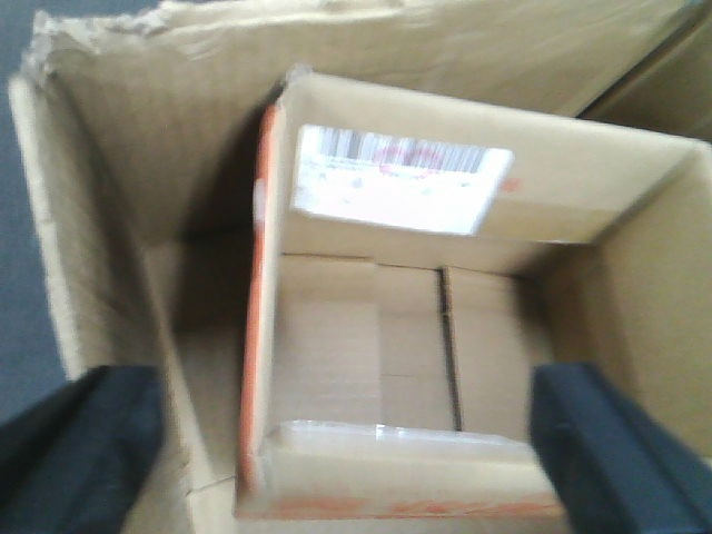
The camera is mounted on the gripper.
Compare the depth of pixel column 349, row 169 and pixel column 522, row 355. Which is farther?

pixel column 522, row 355

Compare the depth of pixel column 346, row 476 and the small box @ column 378, row 334. Which is farther?

the small box @ column 378, row 334

Compare the depth of pixel column 577, row 50 and pixel column 231, row 23. Which is farther?

pixel column 577, row 50

